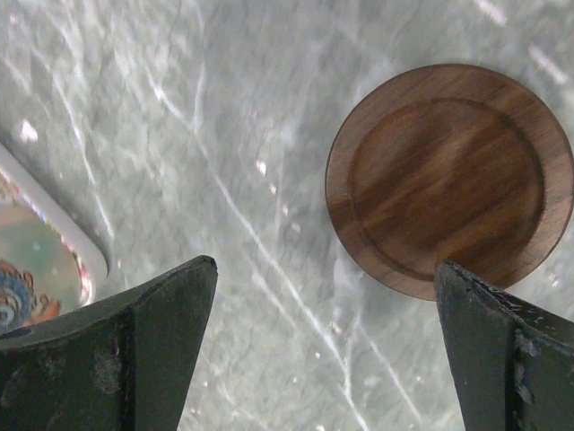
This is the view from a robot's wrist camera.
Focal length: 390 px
State the lateral offset of the dark brown round wooden coaster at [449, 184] with respect to the gripper tips. (in cm) Roughly is fine.
Answer:
right: 5
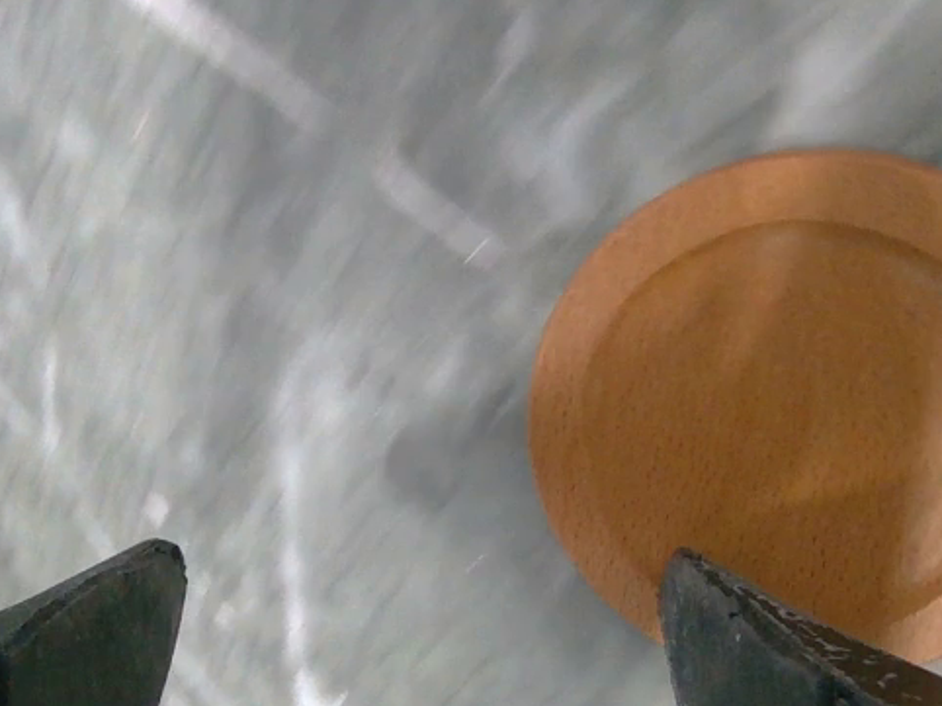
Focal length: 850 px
State the lateral offset of the smooth wood coaster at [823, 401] with respect to the gripper tips. (in cm) Roughly is fine.
Answer:
right: 7
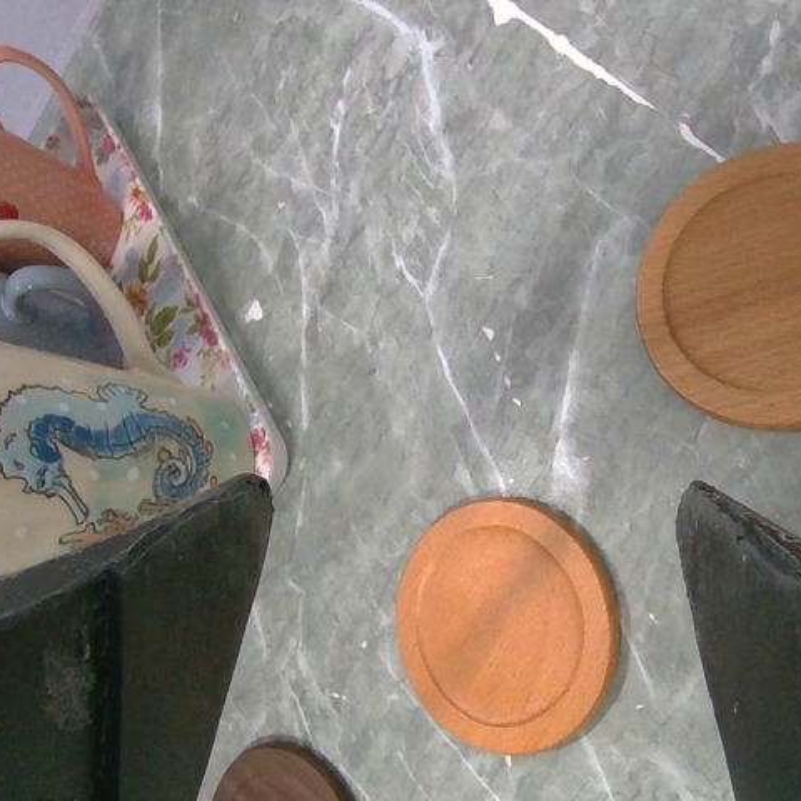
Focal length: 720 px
State the lateral offset of the tray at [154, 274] with respect to the gripper tips. (in cm) Roughly is fine.
Answer:
left: 18
